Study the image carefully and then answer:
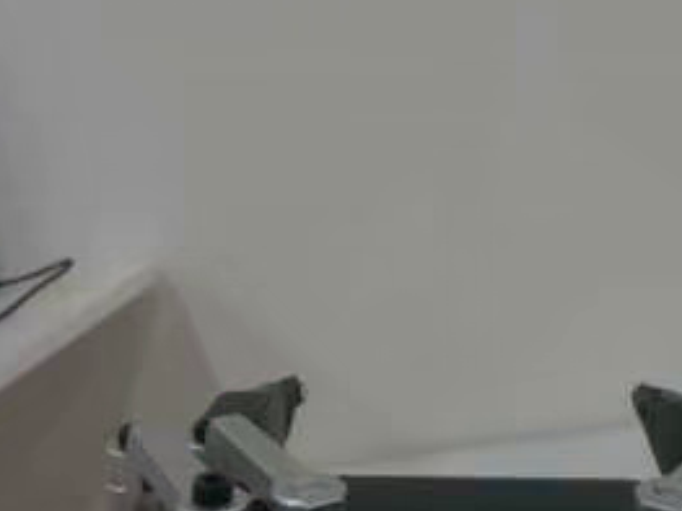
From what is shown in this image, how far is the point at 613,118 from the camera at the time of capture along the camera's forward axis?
64.4 cm

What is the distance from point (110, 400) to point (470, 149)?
0.398m

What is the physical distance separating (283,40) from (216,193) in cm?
14.2

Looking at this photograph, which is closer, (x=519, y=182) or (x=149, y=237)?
(x=519, y=182)

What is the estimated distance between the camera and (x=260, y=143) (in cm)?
71.8

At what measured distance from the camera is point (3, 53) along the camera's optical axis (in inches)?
29.72

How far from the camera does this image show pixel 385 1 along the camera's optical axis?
26.27 inches

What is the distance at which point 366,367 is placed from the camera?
2.429 ft

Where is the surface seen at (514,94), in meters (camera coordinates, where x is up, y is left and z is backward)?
(0.127, -0.138, -0.659)

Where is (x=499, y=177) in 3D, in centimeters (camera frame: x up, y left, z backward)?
(6.3, -12.9, -67.7)

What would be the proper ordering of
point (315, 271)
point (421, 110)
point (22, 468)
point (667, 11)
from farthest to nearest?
point (22, 468)
point (315, 271)
point (421, 110)
point (667, 11)

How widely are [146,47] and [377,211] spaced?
23.7 cm

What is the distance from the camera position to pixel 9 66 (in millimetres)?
757

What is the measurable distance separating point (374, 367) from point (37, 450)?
333 mm

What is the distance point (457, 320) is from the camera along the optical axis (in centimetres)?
71.2

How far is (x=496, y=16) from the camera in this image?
649 millimetres

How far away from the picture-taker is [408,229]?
704 millimetres

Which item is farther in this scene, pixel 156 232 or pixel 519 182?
pixel 156 232

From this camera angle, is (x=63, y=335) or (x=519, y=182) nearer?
(x=63, y=335)

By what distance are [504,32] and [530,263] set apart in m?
0.186

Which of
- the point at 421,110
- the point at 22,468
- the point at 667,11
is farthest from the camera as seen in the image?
the point at 22,468

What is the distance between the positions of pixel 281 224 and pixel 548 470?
0.293 meters

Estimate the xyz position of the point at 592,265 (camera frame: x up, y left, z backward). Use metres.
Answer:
(-0.008, -0.204, -0.674)
